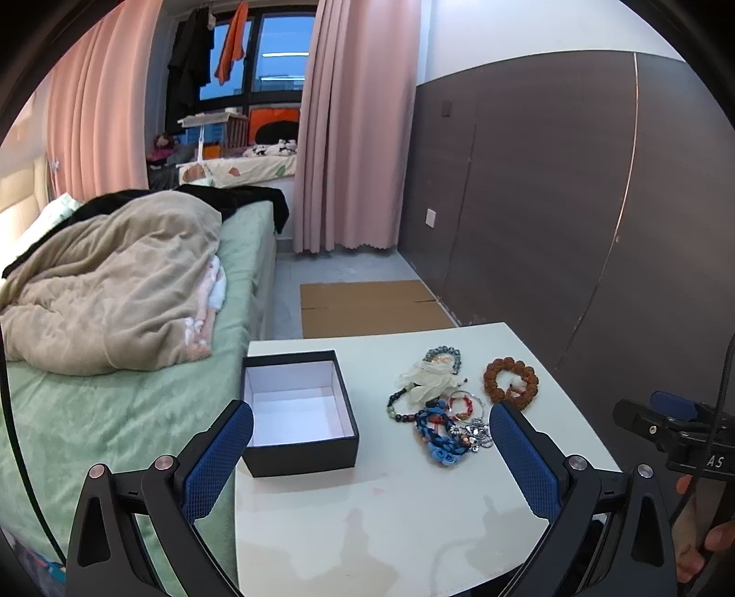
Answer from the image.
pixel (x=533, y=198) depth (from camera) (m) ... 0.74
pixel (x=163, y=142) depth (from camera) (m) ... 1.57
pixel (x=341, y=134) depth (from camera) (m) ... 1.35
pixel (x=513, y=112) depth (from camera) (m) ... 0.71
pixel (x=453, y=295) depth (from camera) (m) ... 1.29
